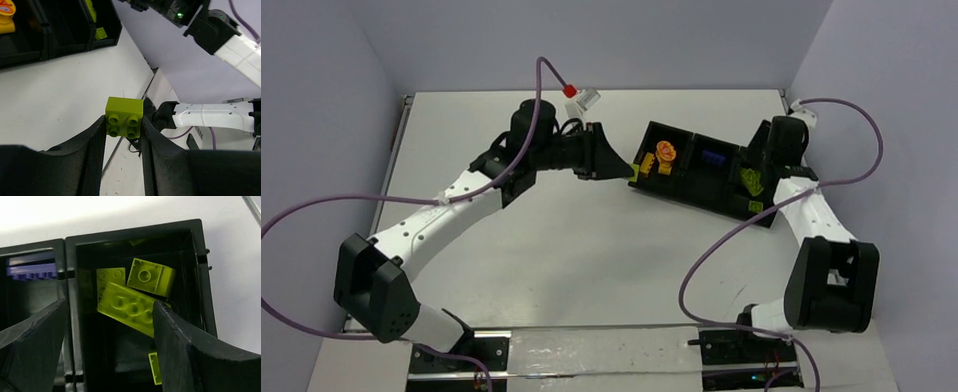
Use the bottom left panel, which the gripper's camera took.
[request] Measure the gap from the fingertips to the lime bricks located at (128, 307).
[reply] 82 millimeters
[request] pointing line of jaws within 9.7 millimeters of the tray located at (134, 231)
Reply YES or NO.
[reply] NO
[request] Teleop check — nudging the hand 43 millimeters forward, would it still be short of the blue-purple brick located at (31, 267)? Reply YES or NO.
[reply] YES
